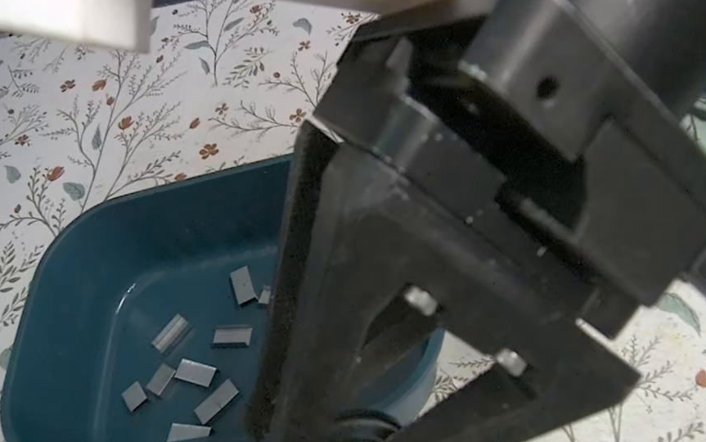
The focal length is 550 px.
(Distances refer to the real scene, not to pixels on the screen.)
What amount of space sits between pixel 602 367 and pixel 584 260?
0.024 metres

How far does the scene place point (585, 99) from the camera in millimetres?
74

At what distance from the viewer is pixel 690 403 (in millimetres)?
268

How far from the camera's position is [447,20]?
90mm

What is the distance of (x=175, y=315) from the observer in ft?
1.243

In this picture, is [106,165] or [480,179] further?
[106,165]

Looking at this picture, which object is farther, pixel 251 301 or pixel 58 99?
pixel 58 99

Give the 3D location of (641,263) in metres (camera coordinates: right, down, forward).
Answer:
(0.044, 0.006, 0.083)

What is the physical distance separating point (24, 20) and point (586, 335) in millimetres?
100

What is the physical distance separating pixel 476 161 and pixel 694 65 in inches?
1.90

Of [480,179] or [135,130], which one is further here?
[135,130]

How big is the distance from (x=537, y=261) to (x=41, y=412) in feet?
1.041

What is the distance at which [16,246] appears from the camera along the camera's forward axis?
0.464 m

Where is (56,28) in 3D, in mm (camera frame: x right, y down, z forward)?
(-44, -26, 87)

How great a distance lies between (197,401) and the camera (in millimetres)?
334

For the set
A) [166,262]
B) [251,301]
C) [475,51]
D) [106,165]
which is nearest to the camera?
[475,51]

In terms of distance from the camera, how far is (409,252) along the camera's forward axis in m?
0.085

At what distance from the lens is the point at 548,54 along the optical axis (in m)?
0.071

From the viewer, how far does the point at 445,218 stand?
84 millimetres

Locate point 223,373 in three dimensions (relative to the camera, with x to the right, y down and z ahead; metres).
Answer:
(-0.081, 0.091, 0.342)

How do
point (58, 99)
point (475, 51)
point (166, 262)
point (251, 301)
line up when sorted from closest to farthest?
point (475, 51) < point (251, 301) < point (166, 262) < point (58, 99)

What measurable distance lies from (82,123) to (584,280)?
0.544m

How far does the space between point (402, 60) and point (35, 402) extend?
12.14 inches
